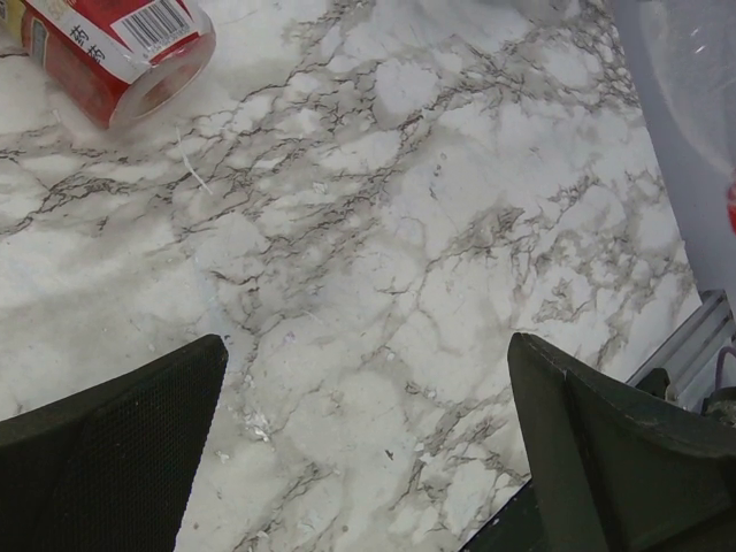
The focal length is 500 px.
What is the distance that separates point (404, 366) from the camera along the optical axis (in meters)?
0.35

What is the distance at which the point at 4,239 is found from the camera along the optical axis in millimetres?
234

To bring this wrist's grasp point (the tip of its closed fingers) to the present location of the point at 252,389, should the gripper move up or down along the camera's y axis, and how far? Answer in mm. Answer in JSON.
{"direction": "down", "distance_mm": 45}

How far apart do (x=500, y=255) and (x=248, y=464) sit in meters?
0.26

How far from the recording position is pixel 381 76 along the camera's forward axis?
1.237 feet

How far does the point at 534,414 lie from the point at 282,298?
0.20 metres

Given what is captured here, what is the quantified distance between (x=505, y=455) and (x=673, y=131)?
1.603 feet

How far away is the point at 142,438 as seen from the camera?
9.8cm

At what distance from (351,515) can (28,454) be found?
27.6 centimetres

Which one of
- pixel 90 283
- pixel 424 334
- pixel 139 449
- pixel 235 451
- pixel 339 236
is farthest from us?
pixel 424 334

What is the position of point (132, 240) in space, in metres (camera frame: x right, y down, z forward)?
(-0.122, -0.018, 0.264)

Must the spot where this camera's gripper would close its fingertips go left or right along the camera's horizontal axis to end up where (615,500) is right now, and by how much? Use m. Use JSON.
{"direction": "right", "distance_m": 0.043}

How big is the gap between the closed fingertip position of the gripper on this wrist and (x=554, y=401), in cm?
5.8

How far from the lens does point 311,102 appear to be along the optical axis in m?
0.34

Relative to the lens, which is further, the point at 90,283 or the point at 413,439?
the point at 413,439

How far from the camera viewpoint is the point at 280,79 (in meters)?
0.33

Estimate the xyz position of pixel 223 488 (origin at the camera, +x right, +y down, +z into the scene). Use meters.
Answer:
(-0.078, 0.115, 0.271)

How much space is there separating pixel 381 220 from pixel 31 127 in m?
0.21

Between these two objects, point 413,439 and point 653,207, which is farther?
point 653,207

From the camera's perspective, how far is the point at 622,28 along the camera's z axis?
24.16 inches

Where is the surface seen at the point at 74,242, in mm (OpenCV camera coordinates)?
(-144, -17, 249)

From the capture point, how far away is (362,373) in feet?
1.08

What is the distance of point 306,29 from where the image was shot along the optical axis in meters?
0.34

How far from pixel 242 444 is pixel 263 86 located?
218 millimetres

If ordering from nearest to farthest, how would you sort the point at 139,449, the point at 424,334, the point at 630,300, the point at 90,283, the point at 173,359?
the point at 139,449 → the point at 173,359 → the point at 90,283 → the point at 424,334 → the point at 630,300

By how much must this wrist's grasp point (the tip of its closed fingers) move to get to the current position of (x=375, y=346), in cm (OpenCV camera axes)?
(0.6, 2.8, 18.9)

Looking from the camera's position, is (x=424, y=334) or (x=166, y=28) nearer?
(x=166, y=28)
